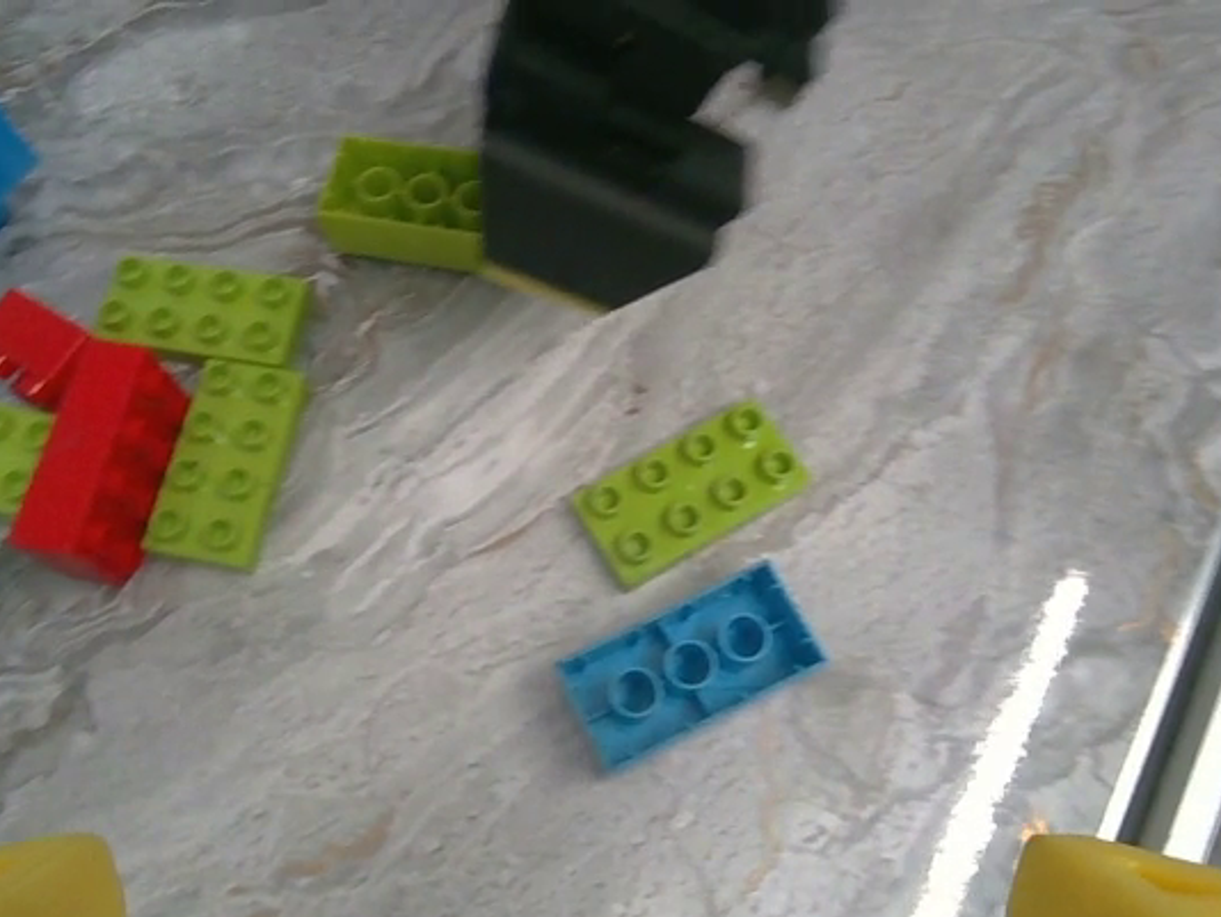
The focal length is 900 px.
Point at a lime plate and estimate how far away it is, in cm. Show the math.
Pixel: (693, 490)
Edges: (595, 546), (783, 437)
Apparent span = √((783 − 595)² + (546 − 437)²) = 217 px
True span ≈ 6.5 cm
Distance = focal length × true span ÷ apparent span = 900 × 6.5 ÷ 217 = 27.0 cm
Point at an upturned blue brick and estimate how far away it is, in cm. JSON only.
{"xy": [693, 664], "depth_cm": 23.8}
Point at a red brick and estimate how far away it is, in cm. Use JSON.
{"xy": [99, 456], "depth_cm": 24.4}
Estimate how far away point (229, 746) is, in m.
0.250
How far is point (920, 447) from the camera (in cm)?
27.3
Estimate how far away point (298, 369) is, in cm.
28.7
